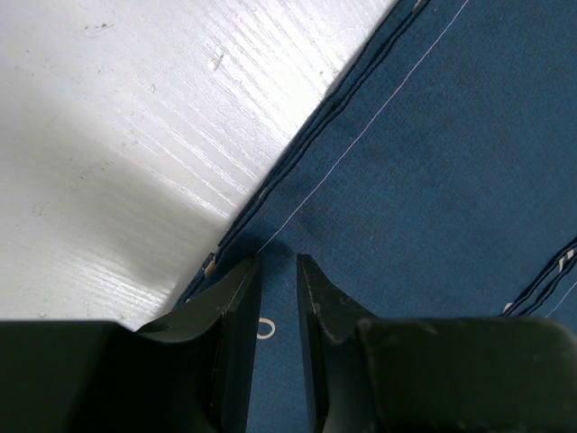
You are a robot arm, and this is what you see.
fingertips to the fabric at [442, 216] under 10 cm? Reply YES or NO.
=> YES.
